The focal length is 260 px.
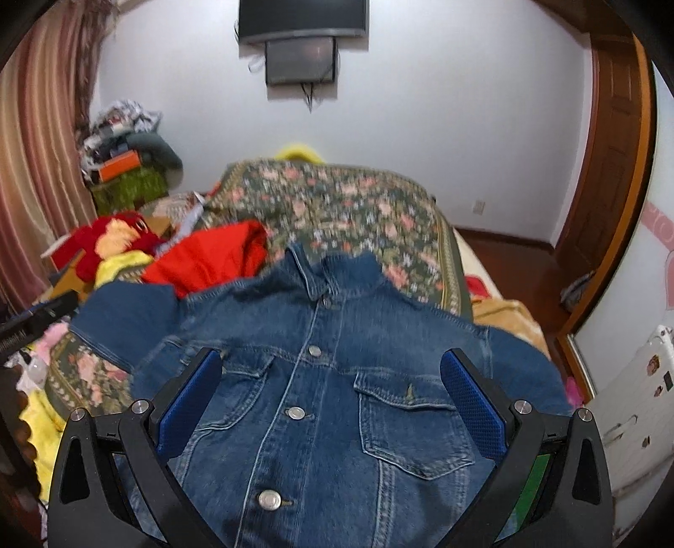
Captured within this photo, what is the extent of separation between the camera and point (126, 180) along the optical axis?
1139 millimetres

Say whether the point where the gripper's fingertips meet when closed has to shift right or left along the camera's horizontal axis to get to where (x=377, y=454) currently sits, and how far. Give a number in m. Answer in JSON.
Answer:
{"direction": "right", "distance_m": 0.039}

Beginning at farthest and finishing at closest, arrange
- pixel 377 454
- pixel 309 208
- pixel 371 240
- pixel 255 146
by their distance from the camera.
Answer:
pixel 255 146, pixel 309 208, pixel 371 240, pixel 377 454

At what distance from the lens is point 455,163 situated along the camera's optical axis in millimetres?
1426

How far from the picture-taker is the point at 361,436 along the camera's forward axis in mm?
206

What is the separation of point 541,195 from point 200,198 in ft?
7.514

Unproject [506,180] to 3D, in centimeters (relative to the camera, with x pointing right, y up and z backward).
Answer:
(126.0, 71.0, -142.5)

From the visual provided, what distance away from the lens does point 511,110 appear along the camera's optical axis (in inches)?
43.36

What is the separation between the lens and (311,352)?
12.58 inches

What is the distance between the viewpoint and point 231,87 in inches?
47.08

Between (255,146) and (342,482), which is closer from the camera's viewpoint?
(342,482)

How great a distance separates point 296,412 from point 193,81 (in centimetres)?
189.9

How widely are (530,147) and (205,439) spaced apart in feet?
7.019

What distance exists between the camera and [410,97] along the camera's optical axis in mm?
1196

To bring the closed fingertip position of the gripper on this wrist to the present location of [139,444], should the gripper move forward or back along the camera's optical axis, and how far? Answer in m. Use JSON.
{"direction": "back", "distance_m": 0.084}

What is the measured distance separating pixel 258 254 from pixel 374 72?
1.348 meters

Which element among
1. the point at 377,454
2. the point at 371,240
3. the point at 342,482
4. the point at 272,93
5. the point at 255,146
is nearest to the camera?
the point at 342,482

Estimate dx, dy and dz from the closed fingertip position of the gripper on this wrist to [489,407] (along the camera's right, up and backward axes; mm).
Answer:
(52, -6, 62)

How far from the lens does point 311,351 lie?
1.055ft

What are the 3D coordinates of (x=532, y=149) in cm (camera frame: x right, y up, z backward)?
(143.7, 92.2, -123.5)

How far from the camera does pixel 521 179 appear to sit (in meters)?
1.395

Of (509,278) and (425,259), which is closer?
(425,259)

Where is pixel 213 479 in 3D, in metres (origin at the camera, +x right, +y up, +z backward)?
(-0.092, -0.158, -0.145)

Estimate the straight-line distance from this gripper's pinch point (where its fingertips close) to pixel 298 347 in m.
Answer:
0.206

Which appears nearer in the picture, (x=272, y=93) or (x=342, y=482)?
(x=342, y=482)

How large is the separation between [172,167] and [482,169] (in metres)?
2.156

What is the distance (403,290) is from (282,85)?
4.747ft
